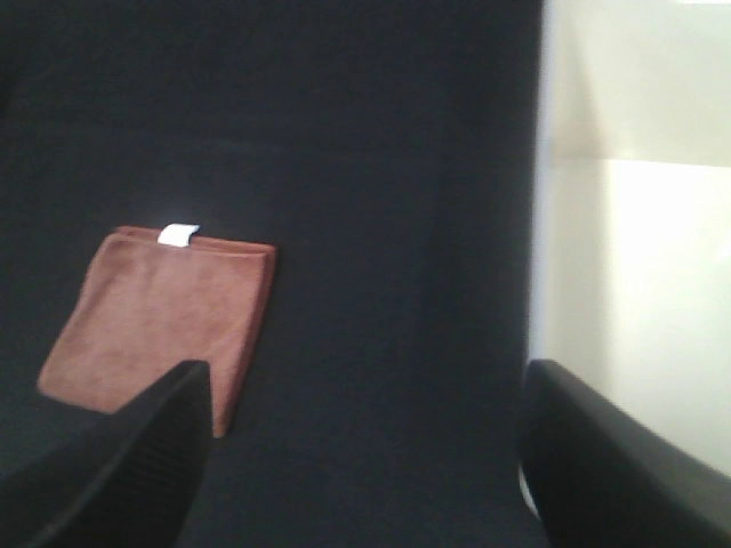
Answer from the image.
Find the white basket. Give the pixel, then the depth in m. -> x=640, y=297, 0.474 metres
Can you see whether the spot at pixel x=49, y=159 or the spot at pixel x=267, y=297 is farther from the camera? -> the spot at pixel x=49, y=159
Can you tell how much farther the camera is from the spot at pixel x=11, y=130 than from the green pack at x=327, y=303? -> I can't find the green pack in this picture.
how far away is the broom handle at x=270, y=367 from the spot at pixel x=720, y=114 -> I don't see a broom handle.
Along the viewing direction, how far away is the spot at pixel x=268, y=263? -> 0.527 metres
